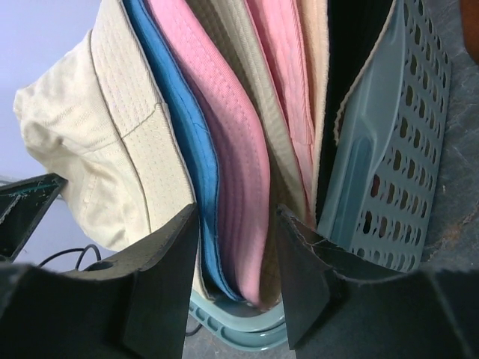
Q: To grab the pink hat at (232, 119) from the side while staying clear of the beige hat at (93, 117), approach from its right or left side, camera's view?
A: Right
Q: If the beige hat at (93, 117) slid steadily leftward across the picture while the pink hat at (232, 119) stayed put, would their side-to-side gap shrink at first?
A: No
